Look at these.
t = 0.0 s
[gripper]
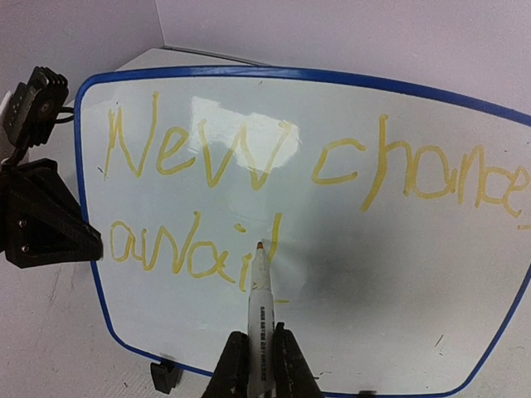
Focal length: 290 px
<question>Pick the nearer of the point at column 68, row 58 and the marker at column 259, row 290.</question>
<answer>The marker at column 259, row 290</answer>
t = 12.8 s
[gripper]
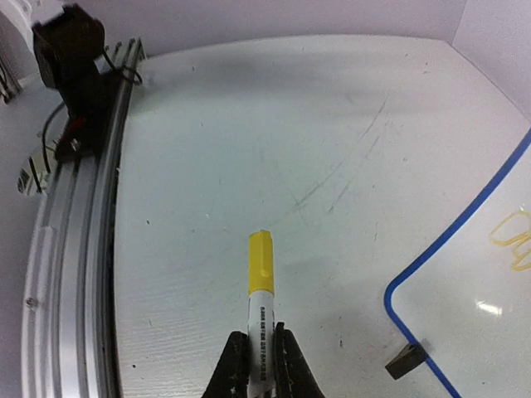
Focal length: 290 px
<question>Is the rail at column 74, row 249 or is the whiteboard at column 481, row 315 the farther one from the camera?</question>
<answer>The rail</answer>
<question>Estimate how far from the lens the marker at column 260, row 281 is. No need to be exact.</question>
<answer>About 0.11m</answer>
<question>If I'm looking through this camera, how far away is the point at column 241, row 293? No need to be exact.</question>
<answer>About 0.23m</answer>
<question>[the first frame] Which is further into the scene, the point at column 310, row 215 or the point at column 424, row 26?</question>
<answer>The point at column 424, row 26</answer>
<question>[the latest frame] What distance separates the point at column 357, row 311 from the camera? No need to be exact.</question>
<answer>About 0.22m</answer>
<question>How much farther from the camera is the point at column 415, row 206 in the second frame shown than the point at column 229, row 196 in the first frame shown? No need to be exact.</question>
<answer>0.13m</answer>
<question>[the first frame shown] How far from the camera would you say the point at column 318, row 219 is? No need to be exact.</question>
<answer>About 0.14m</answer>
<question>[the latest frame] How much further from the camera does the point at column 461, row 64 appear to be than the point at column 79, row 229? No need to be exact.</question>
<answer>About 0.21m</answer>
